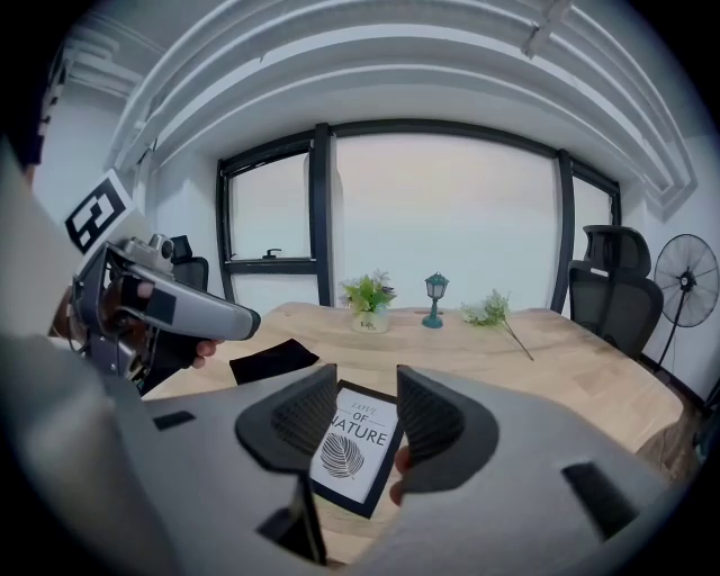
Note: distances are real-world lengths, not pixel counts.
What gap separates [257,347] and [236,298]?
1139 mm

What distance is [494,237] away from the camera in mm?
875

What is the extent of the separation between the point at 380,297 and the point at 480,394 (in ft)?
1.38

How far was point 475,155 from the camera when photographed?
783mm

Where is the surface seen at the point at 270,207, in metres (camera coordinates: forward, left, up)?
(1.052, 0.656, 0.540)

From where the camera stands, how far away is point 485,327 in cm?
52.1

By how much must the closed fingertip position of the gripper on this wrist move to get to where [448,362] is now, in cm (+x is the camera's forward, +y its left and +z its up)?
(27.0, -22.0, -14.5)

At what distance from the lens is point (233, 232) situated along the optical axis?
3.802ft

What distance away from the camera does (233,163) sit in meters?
0.96

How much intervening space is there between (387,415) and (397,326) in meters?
0.35

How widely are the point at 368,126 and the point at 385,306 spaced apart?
106.3cm

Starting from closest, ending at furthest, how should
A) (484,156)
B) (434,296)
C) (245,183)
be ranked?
(434,296)
(484,156)
(245,183)

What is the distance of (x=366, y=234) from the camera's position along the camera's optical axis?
1.01 metres

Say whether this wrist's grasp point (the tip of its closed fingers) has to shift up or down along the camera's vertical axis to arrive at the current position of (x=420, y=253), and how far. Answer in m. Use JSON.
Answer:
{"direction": "up", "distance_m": 0.234}

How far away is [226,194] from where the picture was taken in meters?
1.05

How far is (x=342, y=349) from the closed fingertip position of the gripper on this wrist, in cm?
37.1

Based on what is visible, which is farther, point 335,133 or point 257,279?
point 257,279

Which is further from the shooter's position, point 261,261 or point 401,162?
point 261,261

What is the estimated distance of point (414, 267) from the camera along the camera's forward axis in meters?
1.00

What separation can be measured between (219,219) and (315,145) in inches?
37.43

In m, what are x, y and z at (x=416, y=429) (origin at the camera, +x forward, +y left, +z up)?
(0.077, -0.031, -0.083)

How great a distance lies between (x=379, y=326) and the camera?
0.52 m

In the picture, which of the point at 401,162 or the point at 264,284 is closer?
the point at 401,162

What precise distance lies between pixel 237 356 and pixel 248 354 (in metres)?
0.03

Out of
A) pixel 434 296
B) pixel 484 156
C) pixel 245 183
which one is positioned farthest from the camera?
pixel 245 183

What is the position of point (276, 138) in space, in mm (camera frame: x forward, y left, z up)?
(873, 597, 995)

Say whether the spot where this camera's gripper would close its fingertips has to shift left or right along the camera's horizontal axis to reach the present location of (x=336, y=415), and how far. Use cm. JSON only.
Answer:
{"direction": "left", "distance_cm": 3.8}
